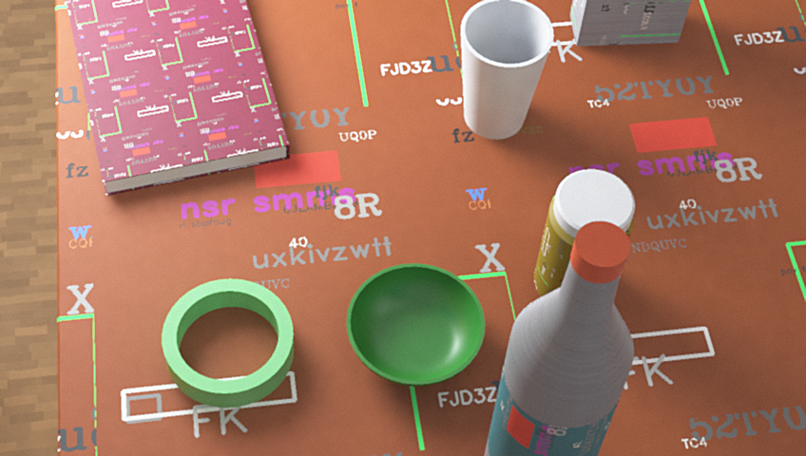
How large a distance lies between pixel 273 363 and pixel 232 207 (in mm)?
161

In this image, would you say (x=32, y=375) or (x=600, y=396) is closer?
(x=600, y=396)

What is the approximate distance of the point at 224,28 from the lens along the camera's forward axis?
1182mm

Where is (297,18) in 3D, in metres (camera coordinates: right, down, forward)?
(-0.094, -0.187, 1.218)

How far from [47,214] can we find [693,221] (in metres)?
1.370

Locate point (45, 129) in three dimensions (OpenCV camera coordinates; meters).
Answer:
(-0.607, -0.167, 2.309)

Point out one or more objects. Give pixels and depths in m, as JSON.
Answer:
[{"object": "bowl", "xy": [415, 324], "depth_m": 1.045}, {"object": "bottle", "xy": [566, 357], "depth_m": 0.794}]

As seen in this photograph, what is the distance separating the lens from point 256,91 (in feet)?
3.756

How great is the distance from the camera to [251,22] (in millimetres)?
1187

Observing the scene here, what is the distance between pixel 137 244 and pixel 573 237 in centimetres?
34.9

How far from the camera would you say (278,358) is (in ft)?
3.285

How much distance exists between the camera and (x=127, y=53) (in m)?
1.162

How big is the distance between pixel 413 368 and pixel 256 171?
22.3cm

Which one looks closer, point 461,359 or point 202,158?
point 461,359

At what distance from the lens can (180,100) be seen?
3.728 feet

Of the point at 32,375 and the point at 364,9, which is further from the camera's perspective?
the point at 32,375

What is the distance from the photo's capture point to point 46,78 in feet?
7.778

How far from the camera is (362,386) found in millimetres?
1018
